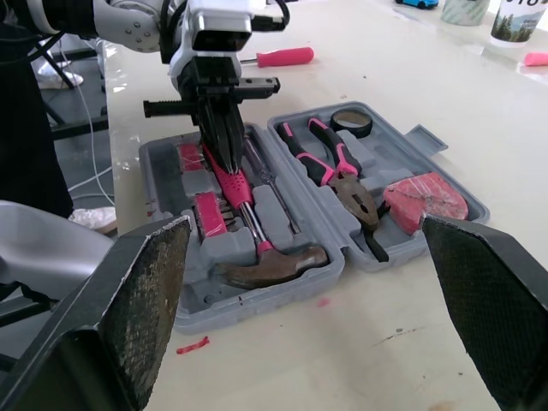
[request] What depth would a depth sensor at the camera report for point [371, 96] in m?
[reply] About 0.428 m.
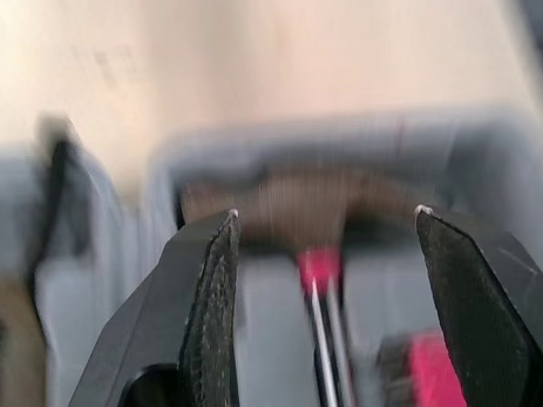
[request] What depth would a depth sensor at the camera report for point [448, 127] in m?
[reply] About 0.129 m.
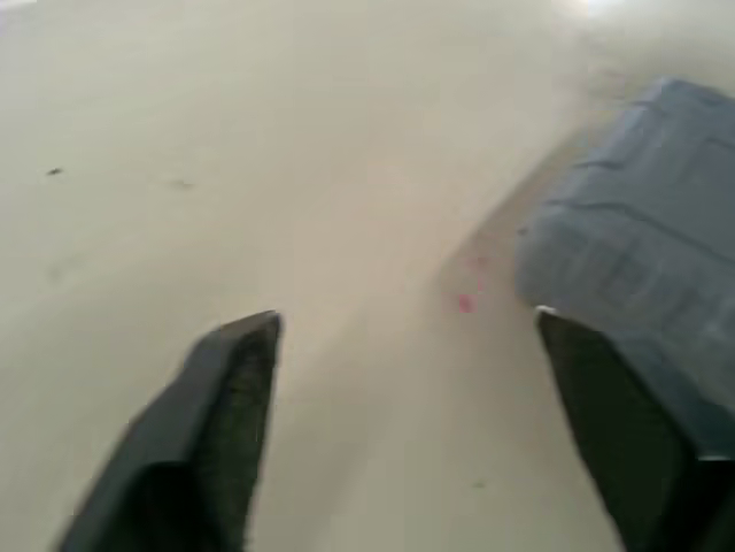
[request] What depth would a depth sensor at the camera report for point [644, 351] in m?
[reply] About 0.073 m.
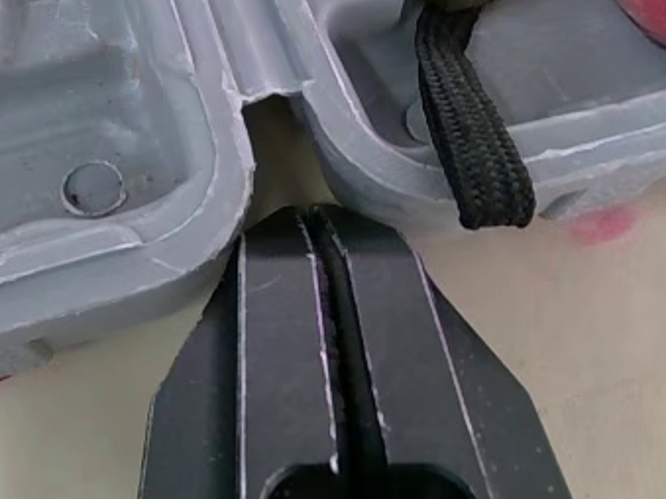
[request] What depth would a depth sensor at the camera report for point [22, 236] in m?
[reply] About 0.079 m.
